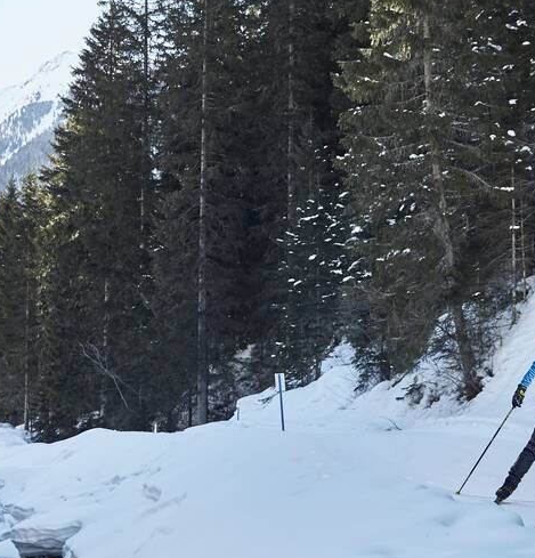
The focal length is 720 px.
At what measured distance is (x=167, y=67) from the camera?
113 feet

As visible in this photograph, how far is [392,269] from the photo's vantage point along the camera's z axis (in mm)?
20114

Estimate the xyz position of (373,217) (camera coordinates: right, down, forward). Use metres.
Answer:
(3.14, -1.81, 21.12)

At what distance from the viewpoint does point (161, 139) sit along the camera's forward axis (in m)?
36.1

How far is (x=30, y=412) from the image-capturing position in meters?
39.1

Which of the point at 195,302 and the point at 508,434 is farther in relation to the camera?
the point at 195,302

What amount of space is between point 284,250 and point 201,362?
601 centimetres

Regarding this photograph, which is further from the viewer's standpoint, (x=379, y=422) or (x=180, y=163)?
(x=180, y=163)

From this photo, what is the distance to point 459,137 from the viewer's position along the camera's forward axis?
66.5 ft

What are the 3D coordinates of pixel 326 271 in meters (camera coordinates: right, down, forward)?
(2.46, -0.32, 29.57)

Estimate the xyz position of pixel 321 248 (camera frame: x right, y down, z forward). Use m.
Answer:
(2.24, -1.26, 29.75)

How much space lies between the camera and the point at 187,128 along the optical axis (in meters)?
32.5

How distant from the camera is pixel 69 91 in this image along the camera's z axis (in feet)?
131

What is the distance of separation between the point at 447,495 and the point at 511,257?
1479cm

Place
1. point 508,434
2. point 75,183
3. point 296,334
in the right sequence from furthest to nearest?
point 75,183 > point 296,334 > point 508,434

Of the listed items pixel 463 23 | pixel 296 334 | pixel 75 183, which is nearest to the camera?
pixel 463 23

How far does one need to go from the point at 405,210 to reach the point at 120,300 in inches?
669

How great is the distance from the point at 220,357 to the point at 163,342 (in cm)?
261

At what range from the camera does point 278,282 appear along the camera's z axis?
1250 inches

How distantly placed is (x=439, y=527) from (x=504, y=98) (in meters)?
16.9

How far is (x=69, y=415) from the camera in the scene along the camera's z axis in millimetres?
34746

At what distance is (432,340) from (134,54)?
82.6 feet

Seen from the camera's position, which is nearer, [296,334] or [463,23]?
[463,23]
